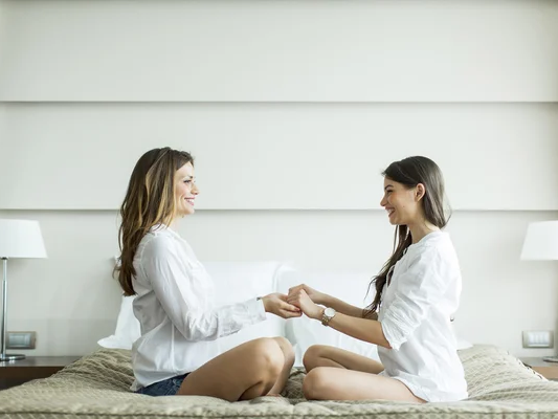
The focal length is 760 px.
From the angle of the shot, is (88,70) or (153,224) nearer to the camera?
(153,224)

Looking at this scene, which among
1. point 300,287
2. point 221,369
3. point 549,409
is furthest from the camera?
point 300,287

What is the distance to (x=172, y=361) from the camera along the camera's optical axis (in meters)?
2.32

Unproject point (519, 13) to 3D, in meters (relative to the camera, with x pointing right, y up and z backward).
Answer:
(1.22, 0.99, -3.84)

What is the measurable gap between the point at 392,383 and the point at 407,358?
12 centimetres

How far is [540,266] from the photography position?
379cm

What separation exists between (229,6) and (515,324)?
7.01 feet

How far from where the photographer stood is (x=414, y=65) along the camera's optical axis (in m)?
3.81

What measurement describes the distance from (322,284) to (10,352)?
1.61m

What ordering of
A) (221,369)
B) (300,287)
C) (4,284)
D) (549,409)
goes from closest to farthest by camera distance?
1. (549,409)
2. (221,369)
3. (300,287)
4. (4,284)

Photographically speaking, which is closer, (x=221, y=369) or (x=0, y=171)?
(x=221, y=369)

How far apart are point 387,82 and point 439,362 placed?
191 cm

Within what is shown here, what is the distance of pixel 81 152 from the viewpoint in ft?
12.5

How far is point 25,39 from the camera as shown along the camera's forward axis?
3.83 meters

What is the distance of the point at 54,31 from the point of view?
3823mm

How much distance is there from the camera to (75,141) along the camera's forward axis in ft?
12.5

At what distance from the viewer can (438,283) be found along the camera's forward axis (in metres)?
2.24

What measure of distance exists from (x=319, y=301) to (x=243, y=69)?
156 centimetres

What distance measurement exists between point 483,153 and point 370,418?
2.31 metres

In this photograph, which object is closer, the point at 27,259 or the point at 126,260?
the point at 126,260

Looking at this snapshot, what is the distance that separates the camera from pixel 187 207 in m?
2.54

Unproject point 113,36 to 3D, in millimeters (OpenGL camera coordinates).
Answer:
(-833, 873, -3821)

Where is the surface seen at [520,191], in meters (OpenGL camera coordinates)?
(1.21, 0.09, -3.78)
